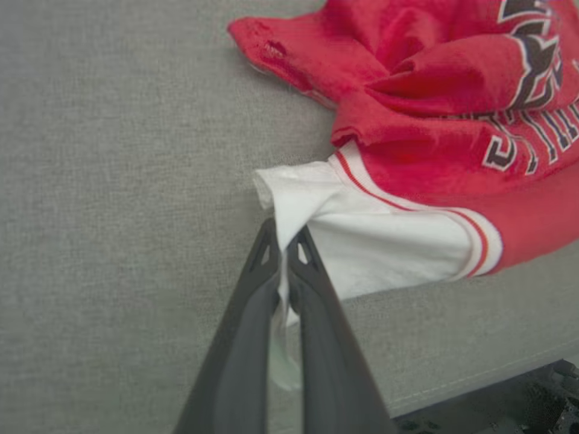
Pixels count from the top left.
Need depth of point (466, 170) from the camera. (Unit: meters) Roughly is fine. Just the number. 0.18
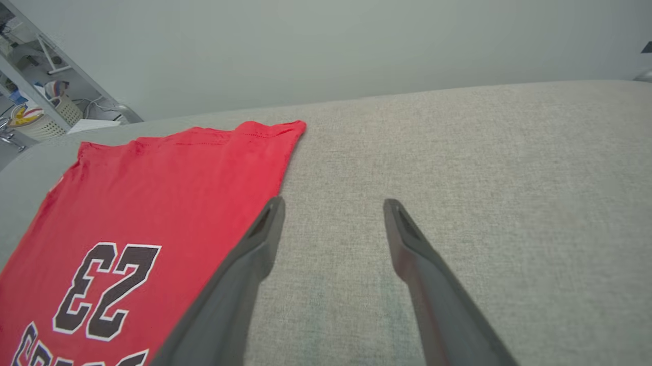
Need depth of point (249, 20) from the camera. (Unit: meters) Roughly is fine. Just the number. 0.43
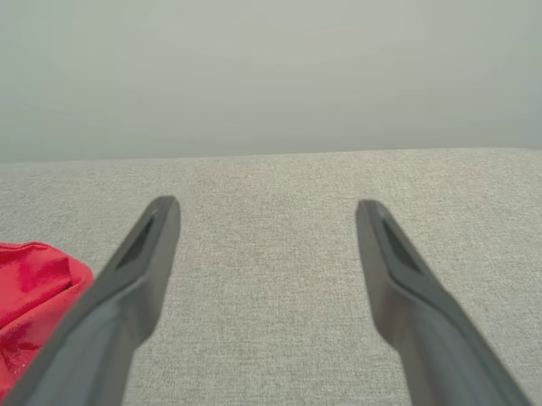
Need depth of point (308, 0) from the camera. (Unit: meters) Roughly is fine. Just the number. 0.55
